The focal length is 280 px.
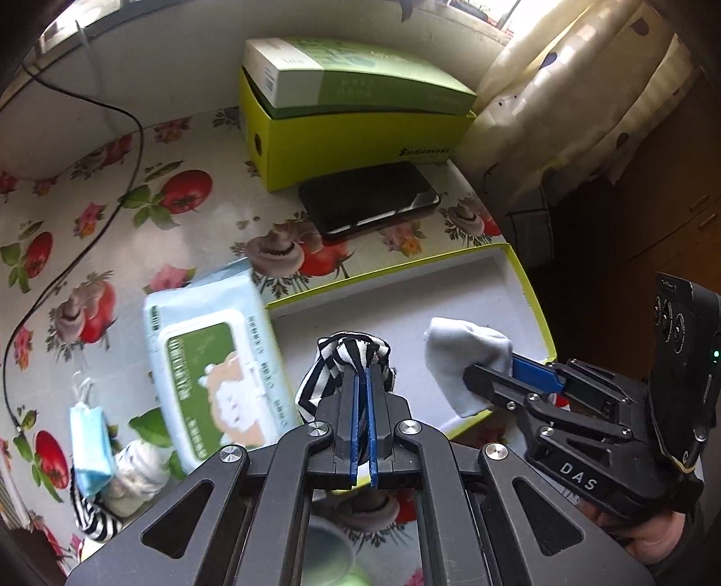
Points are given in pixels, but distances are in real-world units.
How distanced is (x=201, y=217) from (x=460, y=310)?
0.291m

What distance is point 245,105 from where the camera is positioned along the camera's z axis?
0.236 m

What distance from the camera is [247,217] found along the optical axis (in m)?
0.260

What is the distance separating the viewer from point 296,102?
18.1 centimetres

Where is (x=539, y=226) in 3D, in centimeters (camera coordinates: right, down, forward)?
(48.6, -20.5, 61.4)

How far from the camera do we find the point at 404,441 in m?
0.073

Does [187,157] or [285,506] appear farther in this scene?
[187,157]

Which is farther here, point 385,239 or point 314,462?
point 385,239

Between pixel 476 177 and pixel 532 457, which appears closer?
pixel 532 457

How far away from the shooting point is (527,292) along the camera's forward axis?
0.290m

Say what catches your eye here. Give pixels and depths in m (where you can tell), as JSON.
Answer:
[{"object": "shallow yellow-edged tray", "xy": [521, 278], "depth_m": 0.293}, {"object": "black-and-white striped sock", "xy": [349, 350], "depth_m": 0.127}, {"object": "cable", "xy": [112, 216]}, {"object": "light sock", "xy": [135, 469]}, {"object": "grey sock", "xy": [464, 356], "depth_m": 0.161}, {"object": "black phone", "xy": [367, 203], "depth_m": 0.292}]

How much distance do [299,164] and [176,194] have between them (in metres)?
0.145

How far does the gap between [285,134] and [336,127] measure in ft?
0.166

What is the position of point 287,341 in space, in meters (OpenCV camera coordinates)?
(-0.060, 0.033, 0.227)

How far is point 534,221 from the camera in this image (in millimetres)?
605

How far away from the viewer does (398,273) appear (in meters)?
0.252

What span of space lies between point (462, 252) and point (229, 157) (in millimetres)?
293

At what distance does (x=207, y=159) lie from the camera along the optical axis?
271 mm
